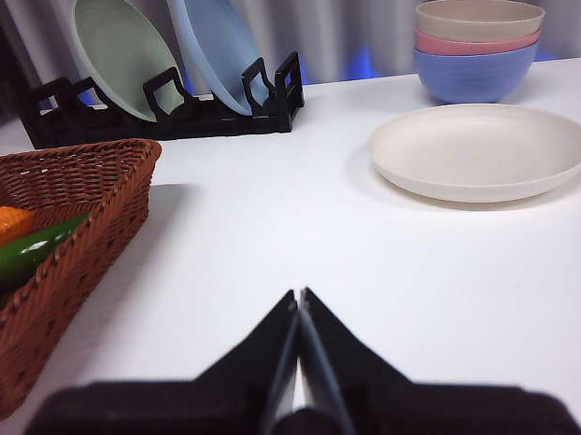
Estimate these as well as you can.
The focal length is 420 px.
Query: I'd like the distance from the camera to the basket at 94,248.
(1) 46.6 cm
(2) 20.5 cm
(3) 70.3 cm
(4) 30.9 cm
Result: 4
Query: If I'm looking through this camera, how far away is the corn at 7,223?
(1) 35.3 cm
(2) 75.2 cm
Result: 1
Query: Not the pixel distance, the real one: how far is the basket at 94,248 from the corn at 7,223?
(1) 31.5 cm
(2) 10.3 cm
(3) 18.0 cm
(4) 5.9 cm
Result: 2
